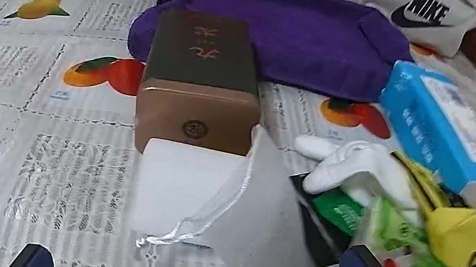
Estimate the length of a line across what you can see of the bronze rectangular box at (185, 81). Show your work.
Actual size ≈ 7.6 cm
Edge pixels: (142, 80), (257, 84)
Size in the image = √((257 − 142)² + (84 − 80)²) = 115 px
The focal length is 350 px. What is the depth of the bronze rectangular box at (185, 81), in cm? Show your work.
Distance = focal length × actual size ÷ size in the image = 350 × 7.6 ÷ 115 = 23.1 cm
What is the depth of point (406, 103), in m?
0.297
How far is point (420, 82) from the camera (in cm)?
28.9
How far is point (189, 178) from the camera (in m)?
0.175
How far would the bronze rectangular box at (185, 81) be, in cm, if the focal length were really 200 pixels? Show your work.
Distance = focal length × actual size ÷ size in the image = 200 × 7.6 ÷ 115 = 13.2 cm
